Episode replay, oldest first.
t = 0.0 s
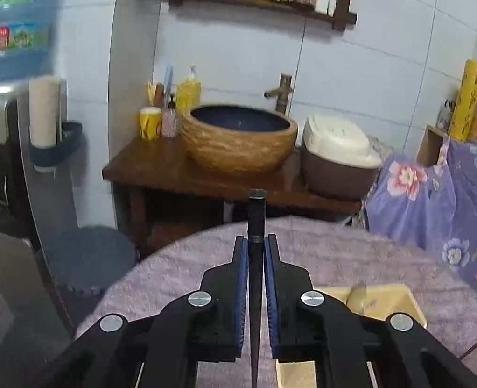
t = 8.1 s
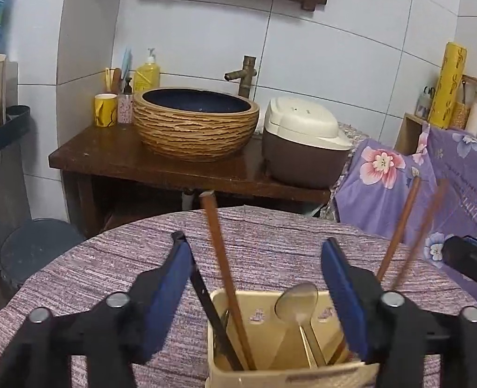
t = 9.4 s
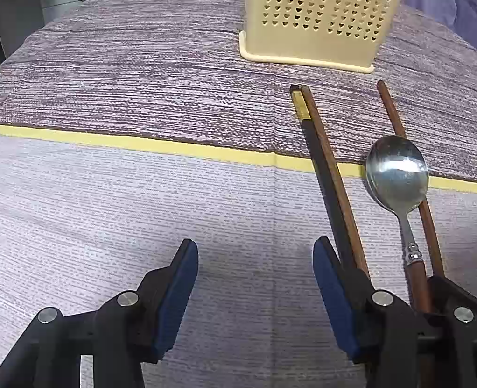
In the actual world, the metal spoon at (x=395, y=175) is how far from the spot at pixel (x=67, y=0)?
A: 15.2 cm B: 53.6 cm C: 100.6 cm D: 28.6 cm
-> C
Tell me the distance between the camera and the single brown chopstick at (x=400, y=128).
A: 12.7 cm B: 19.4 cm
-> B
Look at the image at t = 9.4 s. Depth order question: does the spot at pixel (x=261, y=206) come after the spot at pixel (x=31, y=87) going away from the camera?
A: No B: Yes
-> A
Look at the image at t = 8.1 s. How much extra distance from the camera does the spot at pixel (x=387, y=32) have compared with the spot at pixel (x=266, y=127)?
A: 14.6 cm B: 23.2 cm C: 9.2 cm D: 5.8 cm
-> B
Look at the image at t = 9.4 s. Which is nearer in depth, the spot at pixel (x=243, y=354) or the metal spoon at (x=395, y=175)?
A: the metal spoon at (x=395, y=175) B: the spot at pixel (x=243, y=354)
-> B
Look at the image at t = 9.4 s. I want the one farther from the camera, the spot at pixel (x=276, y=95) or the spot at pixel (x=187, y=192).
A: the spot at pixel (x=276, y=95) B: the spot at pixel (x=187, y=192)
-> A
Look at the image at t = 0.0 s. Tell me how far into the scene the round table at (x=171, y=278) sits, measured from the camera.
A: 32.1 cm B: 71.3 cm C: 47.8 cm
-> C
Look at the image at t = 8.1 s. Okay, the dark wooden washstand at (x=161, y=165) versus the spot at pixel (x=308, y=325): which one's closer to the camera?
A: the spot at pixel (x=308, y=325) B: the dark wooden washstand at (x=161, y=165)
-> A
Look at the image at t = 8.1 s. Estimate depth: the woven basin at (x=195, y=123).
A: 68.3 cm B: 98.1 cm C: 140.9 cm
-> A
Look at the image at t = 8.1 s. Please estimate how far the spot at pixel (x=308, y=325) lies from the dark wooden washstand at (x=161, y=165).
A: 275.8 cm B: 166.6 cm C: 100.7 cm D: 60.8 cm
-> D
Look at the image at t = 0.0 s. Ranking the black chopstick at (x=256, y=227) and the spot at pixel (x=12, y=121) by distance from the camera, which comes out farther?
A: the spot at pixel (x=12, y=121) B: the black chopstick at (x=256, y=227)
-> A
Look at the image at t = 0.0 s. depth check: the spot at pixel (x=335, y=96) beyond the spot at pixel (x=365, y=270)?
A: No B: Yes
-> B
